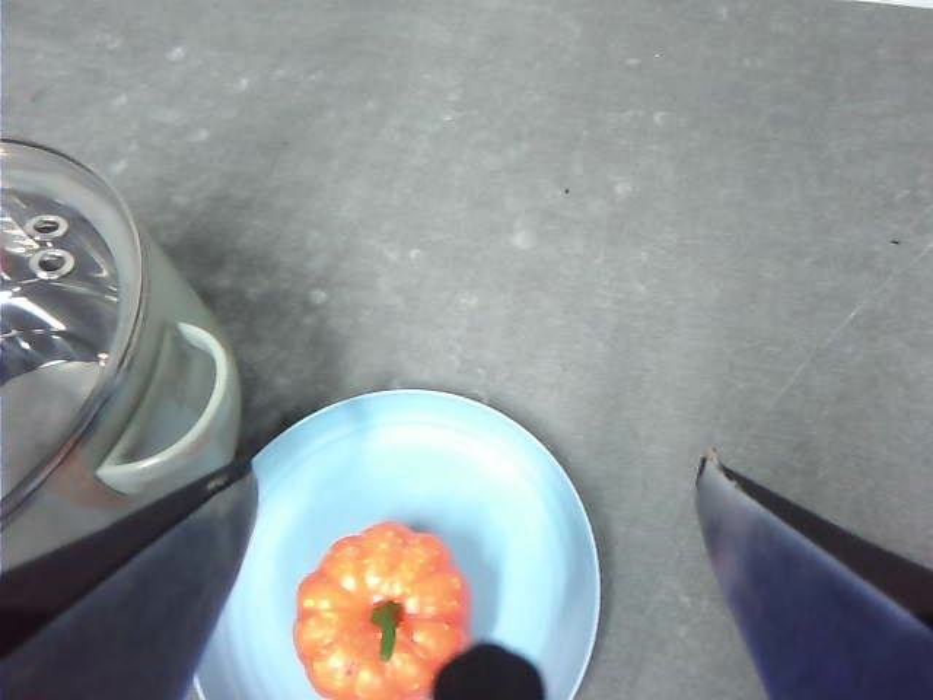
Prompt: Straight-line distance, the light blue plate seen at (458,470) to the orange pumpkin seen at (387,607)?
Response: 10.2 cm

